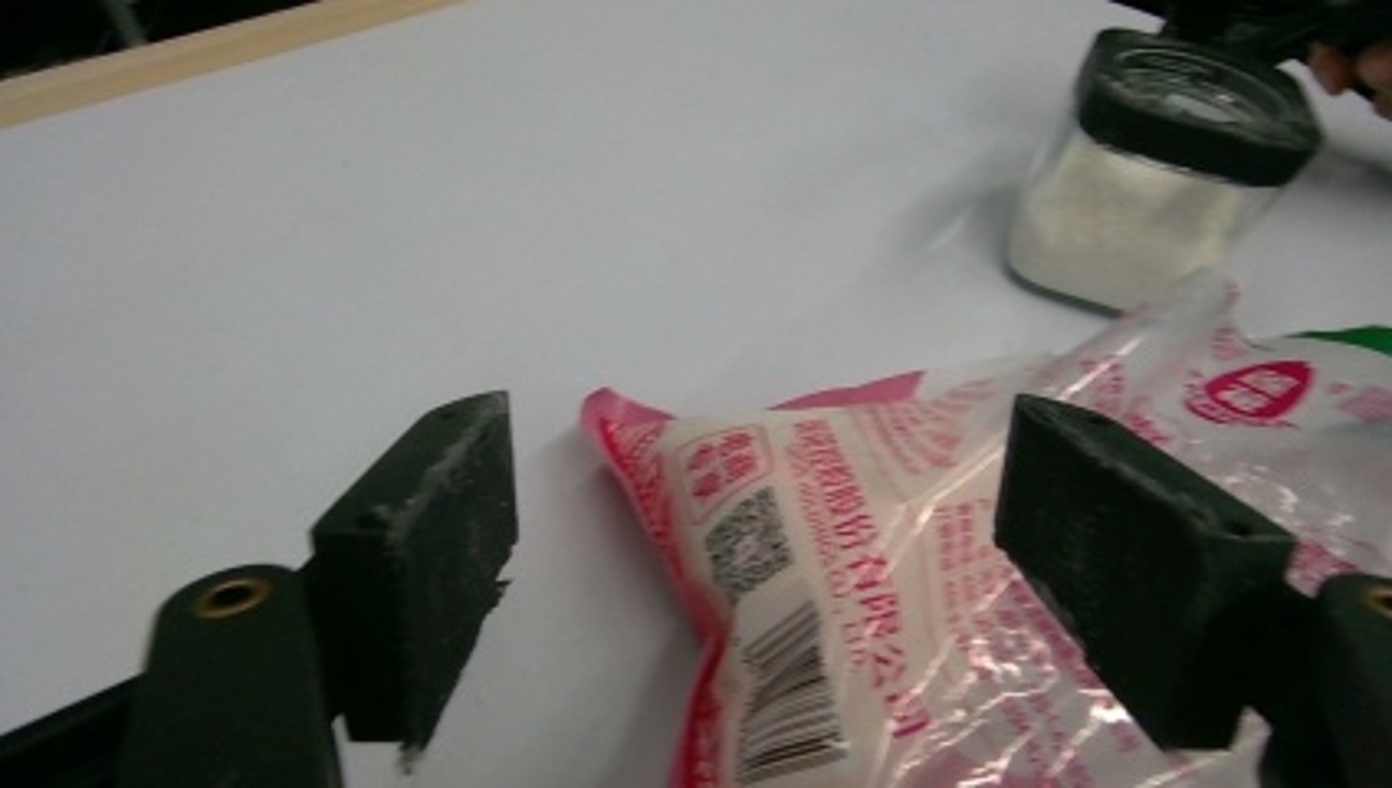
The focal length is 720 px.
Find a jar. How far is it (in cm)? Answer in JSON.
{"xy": [1176, 152], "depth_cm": 23.5}
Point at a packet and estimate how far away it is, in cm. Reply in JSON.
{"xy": [897, 678], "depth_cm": 12.2}
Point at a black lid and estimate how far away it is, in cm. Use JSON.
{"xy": [1186, 106], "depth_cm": 23.7}
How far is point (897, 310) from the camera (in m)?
0.282
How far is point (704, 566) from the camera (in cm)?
15.4
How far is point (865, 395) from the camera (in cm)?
18.8
